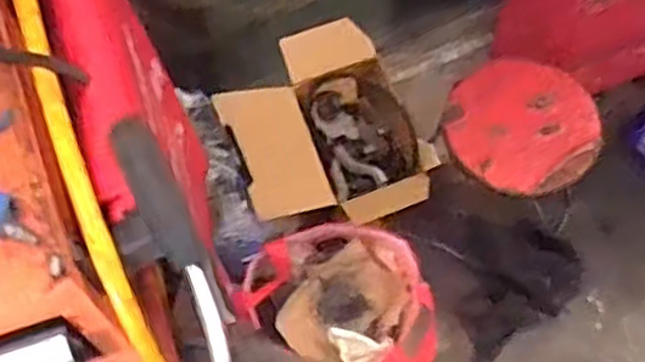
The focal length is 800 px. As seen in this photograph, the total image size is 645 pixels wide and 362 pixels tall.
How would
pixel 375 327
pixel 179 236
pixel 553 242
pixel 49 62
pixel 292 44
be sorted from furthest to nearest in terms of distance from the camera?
pixel 553 242
pixel 292 44
pixel 375 327
pixel 49 62
pixel 179 236

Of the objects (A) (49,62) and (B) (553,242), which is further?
(B) (553,242)

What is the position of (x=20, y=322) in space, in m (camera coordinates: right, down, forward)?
(-0.265, 0.124, 0.678)

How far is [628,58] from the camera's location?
79.68 inches

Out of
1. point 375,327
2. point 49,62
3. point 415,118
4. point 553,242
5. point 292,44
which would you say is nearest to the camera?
point 49,62

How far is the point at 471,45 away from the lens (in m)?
1.90

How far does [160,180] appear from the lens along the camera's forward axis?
0.54 m

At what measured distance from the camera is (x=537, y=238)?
1802mm

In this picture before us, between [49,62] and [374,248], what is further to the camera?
[374,248]

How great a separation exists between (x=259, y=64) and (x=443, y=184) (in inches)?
23.14

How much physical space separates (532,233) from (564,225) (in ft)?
0.24

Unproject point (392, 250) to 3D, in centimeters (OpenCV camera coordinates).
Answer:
(12.3, 12.6, 141.9)

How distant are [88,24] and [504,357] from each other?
125.0 cm

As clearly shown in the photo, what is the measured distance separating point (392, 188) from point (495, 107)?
0.817 feet

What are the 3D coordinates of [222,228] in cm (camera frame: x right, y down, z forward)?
(-18.6, 9.0, 146.8)

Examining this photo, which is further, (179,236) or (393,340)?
(393,340)

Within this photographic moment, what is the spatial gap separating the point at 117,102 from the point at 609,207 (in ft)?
4.53

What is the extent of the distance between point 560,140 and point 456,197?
26.5cm

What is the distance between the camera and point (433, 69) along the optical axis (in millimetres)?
1906

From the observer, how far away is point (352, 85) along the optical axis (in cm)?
167.3

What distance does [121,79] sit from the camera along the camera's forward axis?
761 mm

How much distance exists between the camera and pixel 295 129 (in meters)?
1.61

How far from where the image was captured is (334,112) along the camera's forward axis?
1.70m
